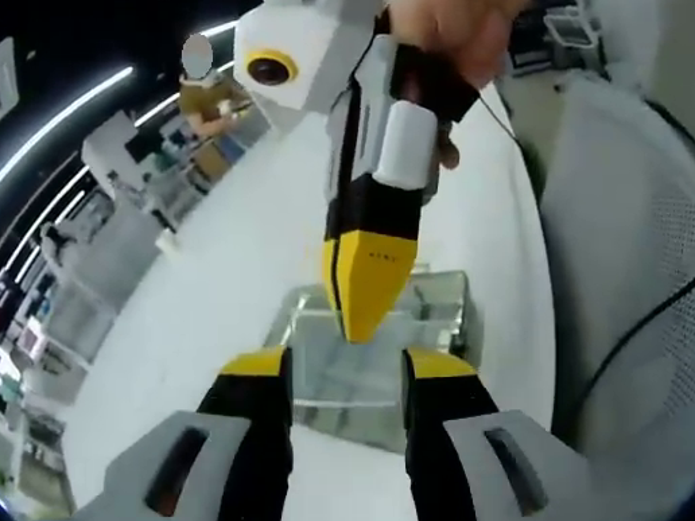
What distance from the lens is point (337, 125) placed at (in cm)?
15.4

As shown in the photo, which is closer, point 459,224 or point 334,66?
point 334,66

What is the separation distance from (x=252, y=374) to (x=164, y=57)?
5.259 m

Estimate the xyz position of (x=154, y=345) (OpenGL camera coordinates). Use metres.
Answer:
(-0.432, -0.206, -0.521)

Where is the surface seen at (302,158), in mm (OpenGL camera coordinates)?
(-133, 299, -796)

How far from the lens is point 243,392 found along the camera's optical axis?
75 millimetres

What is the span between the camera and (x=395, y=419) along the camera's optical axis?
22.9 centimetres

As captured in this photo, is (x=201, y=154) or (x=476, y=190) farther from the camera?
(x=201, y=154)

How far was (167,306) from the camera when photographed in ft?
2.016

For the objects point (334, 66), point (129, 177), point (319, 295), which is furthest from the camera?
point (129, 177)

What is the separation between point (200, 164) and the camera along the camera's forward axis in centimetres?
362.8

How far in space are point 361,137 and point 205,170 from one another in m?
4.317

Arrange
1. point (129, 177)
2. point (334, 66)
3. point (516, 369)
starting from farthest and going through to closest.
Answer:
point (129, 177)
point (516, 369)
point (334, 66)

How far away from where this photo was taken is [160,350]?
493mm

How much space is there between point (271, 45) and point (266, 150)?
44.52 inches

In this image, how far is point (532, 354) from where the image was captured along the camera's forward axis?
0.666ft

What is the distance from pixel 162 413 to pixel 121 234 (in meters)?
0.948

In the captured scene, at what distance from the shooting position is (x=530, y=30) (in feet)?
5.255

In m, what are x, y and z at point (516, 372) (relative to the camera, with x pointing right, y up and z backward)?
(0.144, -0.100, -0.202)

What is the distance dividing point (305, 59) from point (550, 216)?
11.86 inches

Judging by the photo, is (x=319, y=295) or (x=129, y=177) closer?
(x=319, y=295)

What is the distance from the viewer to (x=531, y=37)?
1.655 metres

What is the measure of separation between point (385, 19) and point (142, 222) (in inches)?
52.02
